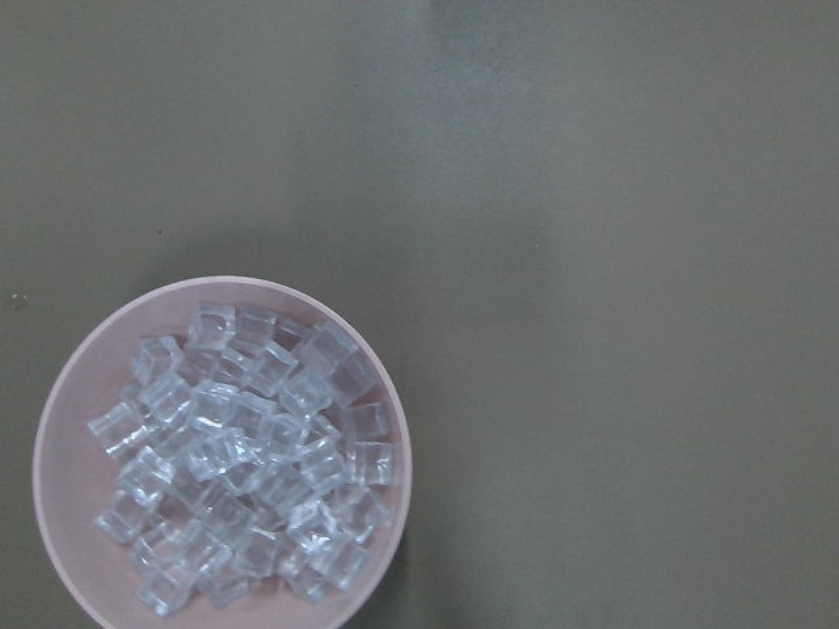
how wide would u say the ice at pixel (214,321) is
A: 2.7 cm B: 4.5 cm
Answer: A
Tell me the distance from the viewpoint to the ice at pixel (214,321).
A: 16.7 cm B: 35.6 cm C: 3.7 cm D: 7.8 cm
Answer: B
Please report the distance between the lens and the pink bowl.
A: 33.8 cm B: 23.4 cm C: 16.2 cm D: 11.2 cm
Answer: A
